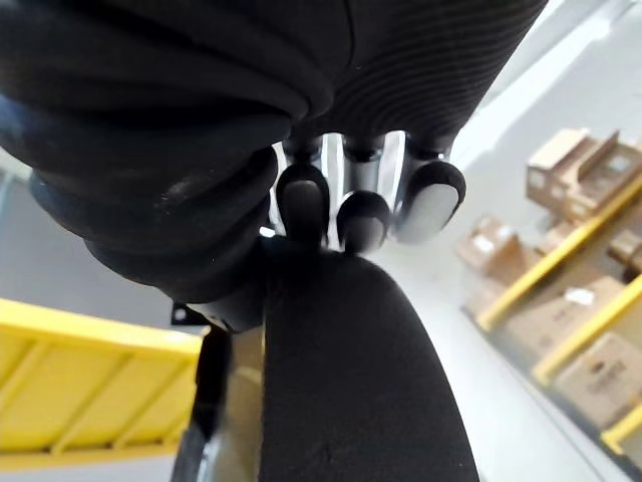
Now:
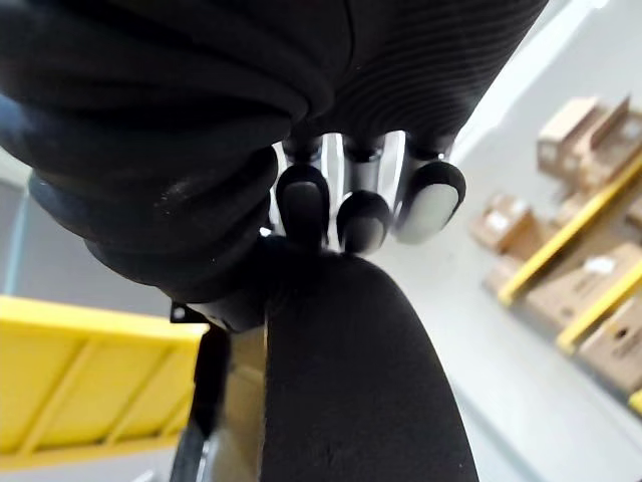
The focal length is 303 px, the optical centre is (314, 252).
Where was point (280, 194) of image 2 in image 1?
on the gripper
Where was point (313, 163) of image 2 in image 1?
on the gripper
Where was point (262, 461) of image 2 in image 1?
on the gripper
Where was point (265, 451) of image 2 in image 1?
on the gripper
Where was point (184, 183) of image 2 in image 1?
on the gripper
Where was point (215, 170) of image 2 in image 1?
on the gripper
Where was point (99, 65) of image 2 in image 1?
on the gripper
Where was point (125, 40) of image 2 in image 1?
on the gripper
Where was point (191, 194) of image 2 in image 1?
on the gripper
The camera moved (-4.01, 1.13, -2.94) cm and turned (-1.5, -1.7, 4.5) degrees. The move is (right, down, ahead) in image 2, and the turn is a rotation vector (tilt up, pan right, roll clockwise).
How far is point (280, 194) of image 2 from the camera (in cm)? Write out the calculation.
Match in image 1: it moves with the camera, so can't triangulate
Depth by eye ≈ 10.8 cm
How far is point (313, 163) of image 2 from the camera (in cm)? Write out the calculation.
Match in image 1: it moves with the camera, so can't triangulate
Depth by eye ≈ 11.3 cm
